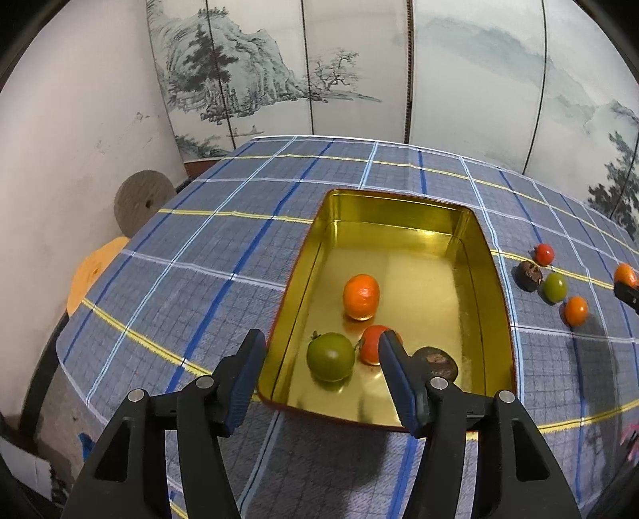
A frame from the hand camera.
Which has the larger distance to the camera, the spot at x=427, y=224 or the brown fruit seen at x=435, y=361? -> The spot at x=427, y=224.
Which sits in front relative to the camera, the spot at x=379, y=149 or the orange mandarin seen at x=360, y=296? -> The orange mandarin seen at x=360, y=296.
Does the red tomato seen at x=370, y=344 appear closer to the camera than the painted folding screen seen at x=360, y=72 in this picture? -> Yes.
Let me know the depth of the gold-lined tin box seen at x=399, y=224. Measure in centimetres. -> 28.9 cm.
Quick one: depth of the spot at x=325, y=184 (centimetres)? -> 38.2 cm.
What's the camera depth reading for the spot at x=251, y=222 (centimetres)? -> 32.6 cm.
How far away from the viewer does the spot at x=221, y=443 sit (centimetres)? -> 14.5 cm.
